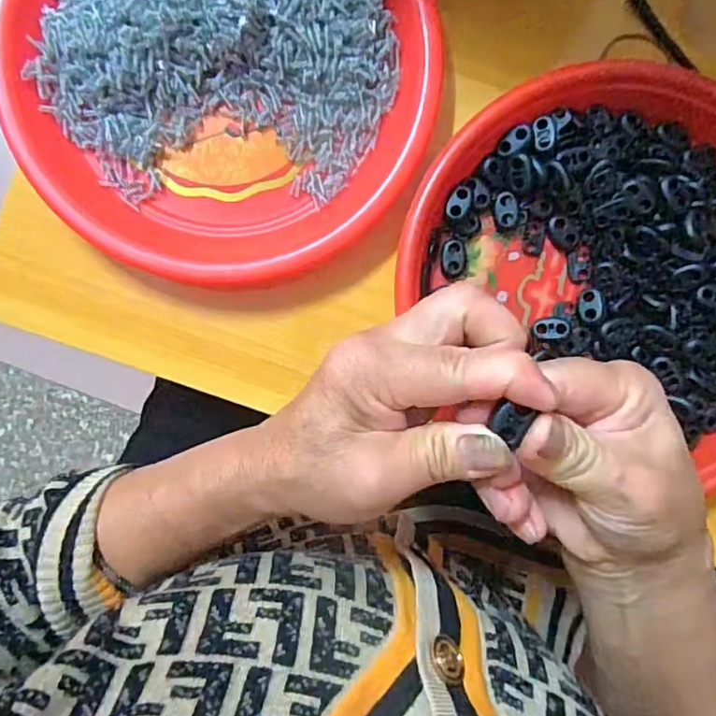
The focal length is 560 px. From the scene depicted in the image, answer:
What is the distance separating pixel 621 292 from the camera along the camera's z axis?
0.321m

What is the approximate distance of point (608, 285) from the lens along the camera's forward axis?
0.322 meters

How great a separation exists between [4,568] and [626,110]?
392 mm

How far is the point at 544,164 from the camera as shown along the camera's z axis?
1.018ft

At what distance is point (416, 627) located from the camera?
217 millimetres

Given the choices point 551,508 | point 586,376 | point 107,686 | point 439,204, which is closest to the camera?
point 107,686

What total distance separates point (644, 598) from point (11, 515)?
291mm

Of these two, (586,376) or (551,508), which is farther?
(551,508)

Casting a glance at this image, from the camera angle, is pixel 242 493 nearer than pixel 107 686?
No

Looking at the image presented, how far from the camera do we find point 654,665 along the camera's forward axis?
263mm

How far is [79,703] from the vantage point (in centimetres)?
17.0

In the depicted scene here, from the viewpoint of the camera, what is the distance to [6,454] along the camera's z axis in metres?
0.798

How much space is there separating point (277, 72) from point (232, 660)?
280 millimetres

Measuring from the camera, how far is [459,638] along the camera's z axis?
8.75 inches

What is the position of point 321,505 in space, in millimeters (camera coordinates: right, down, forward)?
(-14, 54, 205)

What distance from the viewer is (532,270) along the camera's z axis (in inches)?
12.88

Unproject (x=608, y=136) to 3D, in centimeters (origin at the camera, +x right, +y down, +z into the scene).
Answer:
(13.8, -12.4, 31.9)

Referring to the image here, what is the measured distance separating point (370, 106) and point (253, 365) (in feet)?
0.520

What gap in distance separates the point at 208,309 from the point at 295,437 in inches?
5.56

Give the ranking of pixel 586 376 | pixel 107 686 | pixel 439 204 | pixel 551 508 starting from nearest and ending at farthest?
1. pixel 107 686
2. pixel 586 376
3. pixel 551 508
4. pixel 439 204

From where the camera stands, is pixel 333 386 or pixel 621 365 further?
pixel 621 365

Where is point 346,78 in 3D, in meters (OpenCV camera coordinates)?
(-0.007, -0.150, 0.301)

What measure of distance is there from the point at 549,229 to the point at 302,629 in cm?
24.7
